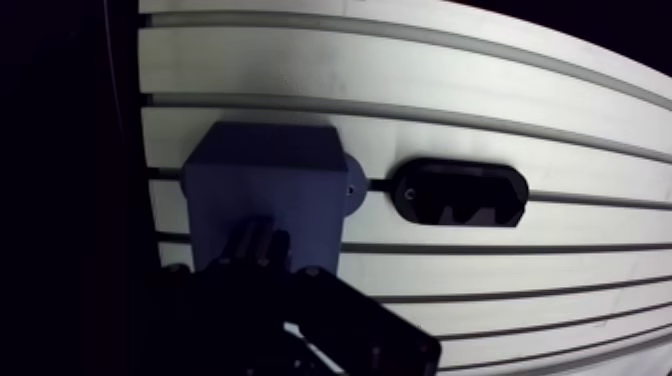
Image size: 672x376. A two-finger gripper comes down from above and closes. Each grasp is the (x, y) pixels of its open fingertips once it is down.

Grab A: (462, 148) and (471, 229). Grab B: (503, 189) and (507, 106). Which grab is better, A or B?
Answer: A

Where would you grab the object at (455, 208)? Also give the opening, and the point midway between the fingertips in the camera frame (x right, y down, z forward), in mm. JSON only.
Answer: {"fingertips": [[455, 234], [460, 139]], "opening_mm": 71, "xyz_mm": [85, -6, 247]}

